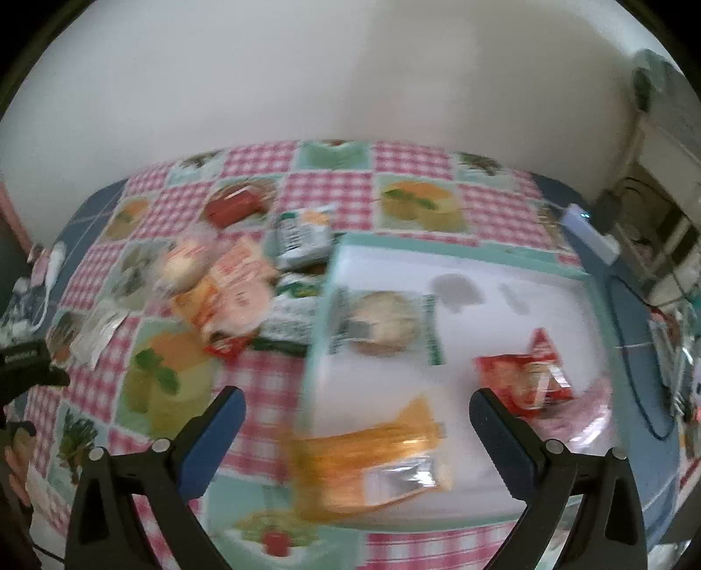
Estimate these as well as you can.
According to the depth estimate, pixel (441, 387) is 0.194 meters from the camera.
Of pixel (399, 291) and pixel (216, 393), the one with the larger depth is pixel (399, 291).
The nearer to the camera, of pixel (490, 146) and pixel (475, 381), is pixel (475, 381).
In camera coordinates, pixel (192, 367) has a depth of 0.201 meters.
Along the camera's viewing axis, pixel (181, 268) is 0.219 meters out.
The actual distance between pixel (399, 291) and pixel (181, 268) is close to 0.208 meters.
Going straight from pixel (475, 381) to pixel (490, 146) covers 0.443 meters.
